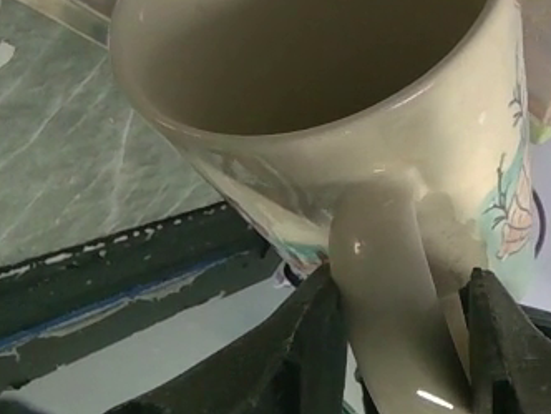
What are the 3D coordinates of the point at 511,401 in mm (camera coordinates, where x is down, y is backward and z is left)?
(22, -77, -26)

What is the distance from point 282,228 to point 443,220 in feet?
0.108

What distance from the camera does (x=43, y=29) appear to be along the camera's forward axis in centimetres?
29.6

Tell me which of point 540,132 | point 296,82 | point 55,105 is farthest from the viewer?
point 540,132

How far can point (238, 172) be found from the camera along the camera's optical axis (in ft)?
0.445

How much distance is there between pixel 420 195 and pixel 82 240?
0.314 metres

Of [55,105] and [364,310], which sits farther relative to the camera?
[55,105]

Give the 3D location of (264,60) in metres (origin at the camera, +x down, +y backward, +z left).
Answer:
(-0.036, -0.183, 0.002)

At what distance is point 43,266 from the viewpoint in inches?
16.26

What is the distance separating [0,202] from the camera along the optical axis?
354mm

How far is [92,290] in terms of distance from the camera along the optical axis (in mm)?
467

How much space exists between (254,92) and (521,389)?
4.74 inches

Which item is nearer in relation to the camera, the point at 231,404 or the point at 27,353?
the point at 231,404

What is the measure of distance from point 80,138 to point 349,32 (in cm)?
20.6

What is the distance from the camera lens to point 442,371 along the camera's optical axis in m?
0.132

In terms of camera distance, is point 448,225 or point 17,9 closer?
point 448,225

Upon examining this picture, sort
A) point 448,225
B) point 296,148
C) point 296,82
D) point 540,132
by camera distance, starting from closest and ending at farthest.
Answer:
point 296,148, point 448,225, point 296,82, point 540,132

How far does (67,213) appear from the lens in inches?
15.57

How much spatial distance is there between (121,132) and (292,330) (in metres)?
0.284

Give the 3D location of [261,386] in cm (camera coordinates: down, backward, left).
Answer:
(2.1, -8.6, 0.1)

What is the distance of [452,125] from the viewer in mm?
128

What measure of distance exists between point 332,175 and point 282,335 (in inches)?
1.42

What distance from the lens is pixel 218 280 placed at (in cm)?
58.6
